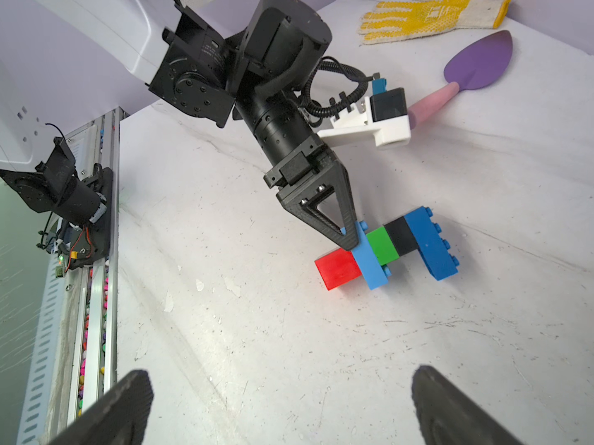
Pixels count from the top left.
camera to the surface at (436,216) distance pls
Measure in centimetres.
33.3 centimeters
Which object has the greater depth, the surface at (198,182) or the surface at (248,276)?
The surface at (198,182)
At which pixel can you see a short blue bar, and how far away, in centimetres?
(370,262), 27.9 centimeters
